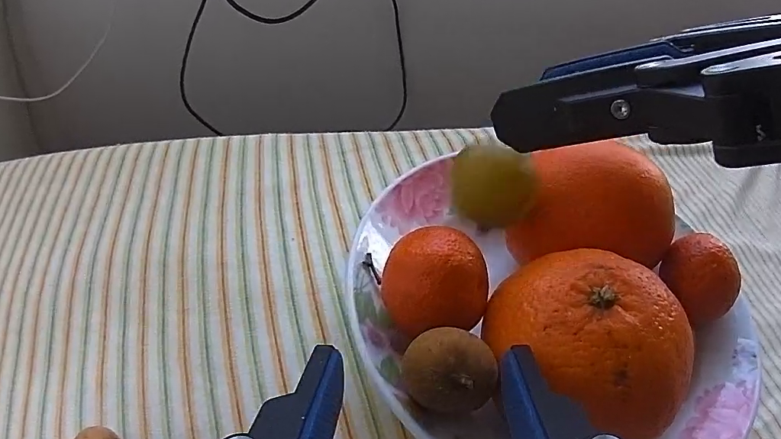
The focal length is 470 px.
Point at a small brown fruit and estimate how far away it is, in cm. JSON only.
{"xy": [451, 372], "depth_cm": 12.4}
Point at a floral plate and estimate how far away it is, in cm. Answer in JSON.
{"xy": [705, 437], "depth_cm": 13.8}
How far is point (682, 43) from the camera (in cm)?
13.9
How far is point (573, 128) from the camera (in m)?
0.12
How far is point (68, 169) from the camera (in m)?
0.22
